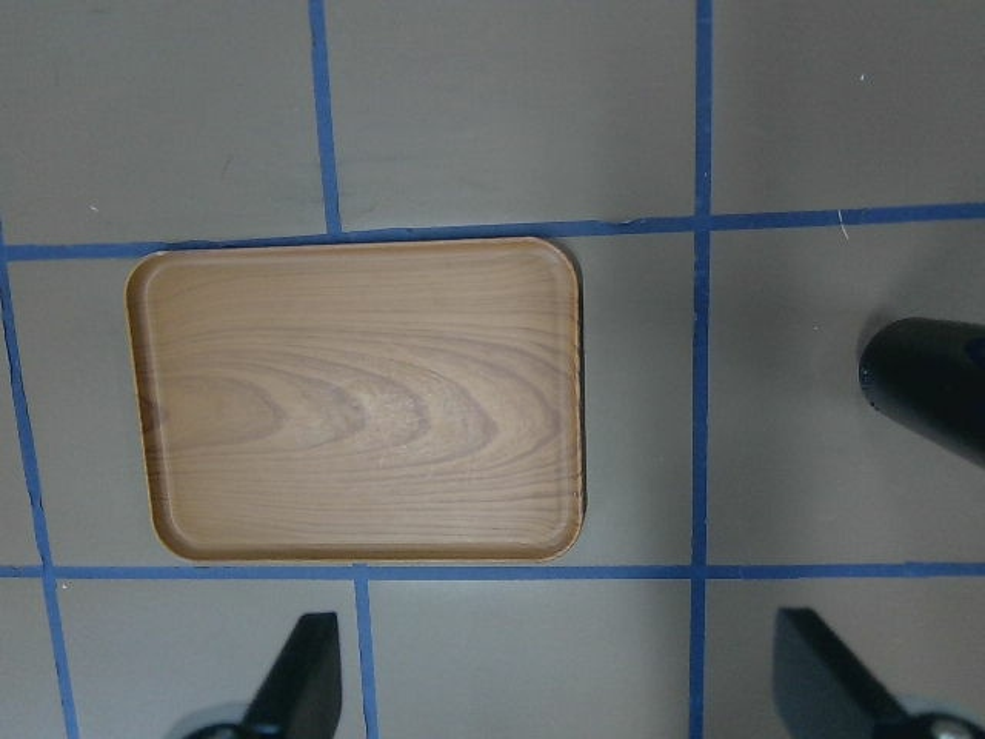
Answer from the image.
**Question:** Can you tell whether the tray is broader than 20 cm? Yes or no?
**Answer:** yes

